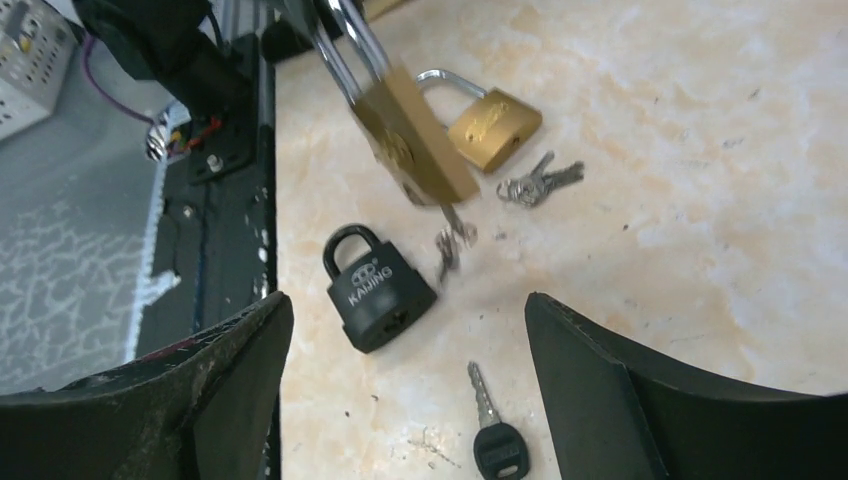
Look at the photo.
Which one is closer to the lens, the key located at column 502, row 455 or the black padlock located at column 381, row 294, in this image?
The closer one is the key.
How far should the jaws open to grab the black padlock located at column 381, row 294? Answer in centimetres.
Just about 5.1 centimetres.
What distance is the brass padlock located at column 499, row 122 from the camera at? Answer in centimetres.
It's roughly 29.3 centimetres from the lens.
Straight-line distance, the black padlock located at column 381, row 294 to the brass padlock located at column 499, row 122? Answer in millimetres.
I'd say 141 millimetres.
